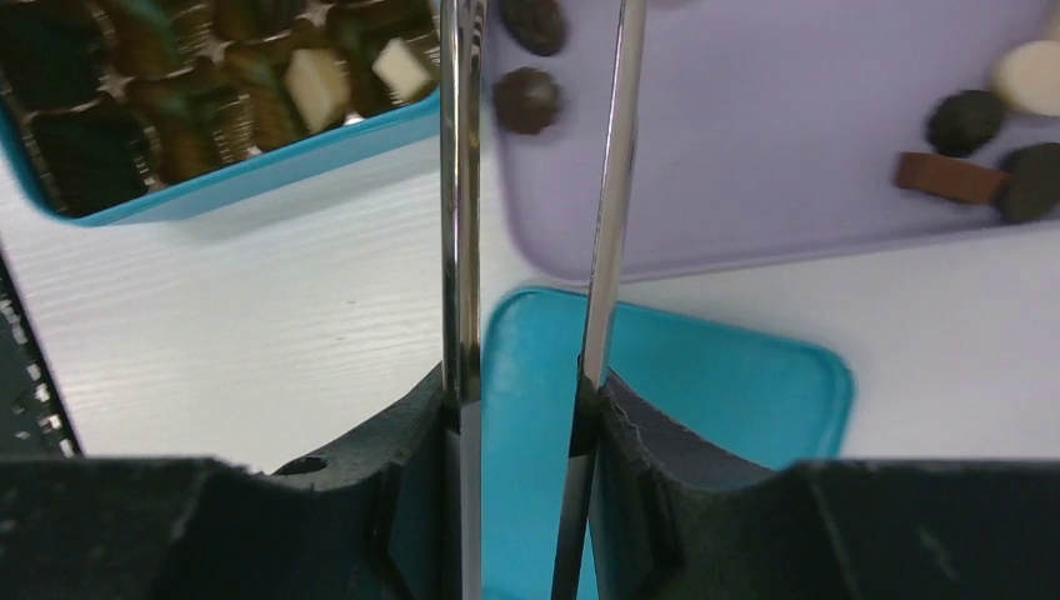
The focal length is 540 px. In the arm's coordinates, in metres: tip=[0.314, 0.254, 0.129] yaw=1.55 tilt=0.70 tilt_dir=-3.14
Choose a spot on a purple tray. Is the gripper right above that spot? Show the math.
Purple tray: at (793, 88)
Going straight down, the gripper lands at: (530, 291)
Offset right in the image ≈ 0.118 m
Offset up in the image ≈ 0.093 m
Image right, in the arm's axes = (cos(yaw), sin(yaw)) = (cos(1.55), sin(1.55)) = (0.021, 1.000)
Image up, in the arm's axes = (-sin(yaw), cos(yaw)) = (-1.000, 0.021)
Move = offset right × image right + offset up × image up = 0.118 × (0.021, 1.000) + 0.093 × (-1.000, 0.021) = (-0.091, 0.120) m
Target = tip + move = (0.314, 0.254) + (-0.091, 0.120) = (0.223, 0.374) m
Distance to move = √((-0.091)² + 0.120²) = 0.151 m
Lined up (within 0.02 m)? 0.151 ≥ 0.02, so no
